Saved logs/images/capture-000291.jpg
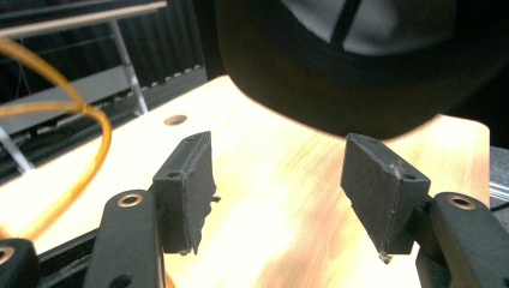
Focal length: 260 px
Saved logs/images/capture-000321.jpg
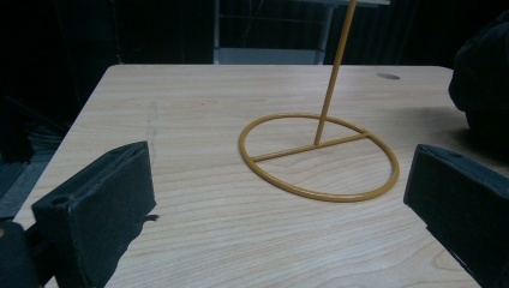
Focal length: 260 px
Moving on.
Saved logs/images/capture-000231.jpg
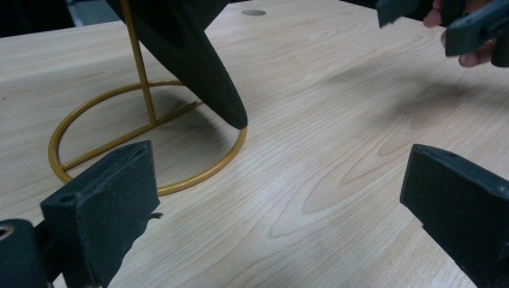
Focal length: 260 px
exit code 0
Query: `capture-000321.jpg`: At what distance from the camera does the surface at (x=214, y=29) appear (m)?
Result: About 1.600 m
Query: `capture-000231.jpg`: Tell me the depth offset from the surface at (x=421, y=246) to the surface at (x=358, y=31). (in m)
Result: About 0.306 m
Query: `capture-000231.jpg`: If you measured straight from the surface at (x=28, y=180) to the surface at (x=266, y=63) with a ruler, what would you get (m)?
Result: About 0.266 m
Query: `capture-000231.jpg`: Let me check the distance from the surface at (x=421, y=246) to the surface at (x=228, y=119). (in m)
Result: About 0.143 m
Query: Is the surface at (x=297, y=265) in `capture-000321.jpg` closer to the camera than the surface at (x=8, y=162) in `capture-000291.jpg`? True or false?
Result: True
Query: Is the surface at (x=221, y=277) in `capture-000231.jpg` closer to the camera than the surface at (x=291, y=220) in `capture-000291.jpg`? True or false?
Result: True
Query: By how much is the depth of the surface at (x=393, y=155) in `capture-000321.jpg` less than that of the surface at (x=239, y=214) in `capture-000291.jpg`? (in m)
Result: 0.057 m
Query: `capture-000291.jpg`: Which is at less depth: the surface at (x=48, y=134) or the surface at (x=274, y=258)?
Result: The surface at (x=274, y=258)
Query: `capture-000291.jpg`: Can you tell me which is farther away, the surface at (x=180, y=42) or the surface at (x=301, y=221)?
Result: The surface at (x=180, y=42)
